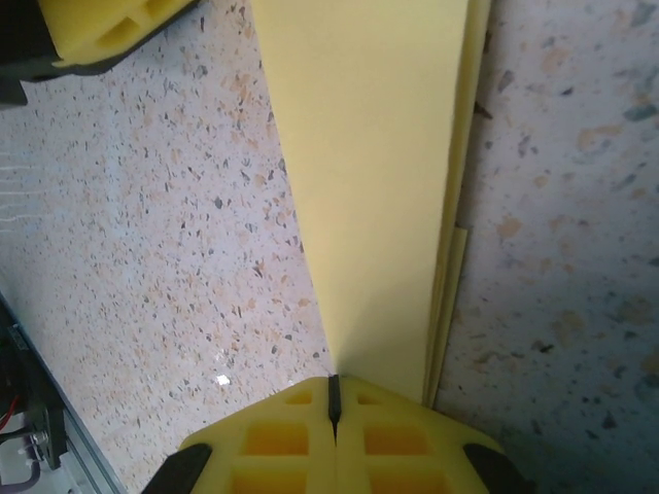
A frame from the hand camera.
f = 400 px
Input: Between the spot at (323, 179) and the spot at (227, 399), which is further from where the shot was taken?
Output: spot at (227, 399)
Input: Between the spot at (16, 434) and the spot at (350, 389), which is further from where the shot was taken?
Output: spot at (16, 434)
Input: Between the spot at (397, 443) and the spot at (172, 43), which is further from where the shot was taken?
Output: spot at (172, 43)
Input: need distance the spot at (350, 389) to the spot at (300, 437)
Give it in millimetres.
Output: 16
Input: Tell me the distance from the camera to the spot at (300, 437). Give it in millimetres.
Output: 70
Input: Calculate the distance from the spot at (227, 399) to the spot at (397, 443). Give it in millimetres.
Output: 80
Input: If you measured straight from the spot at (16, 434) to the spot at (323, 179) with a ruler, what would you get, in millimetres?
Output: 453
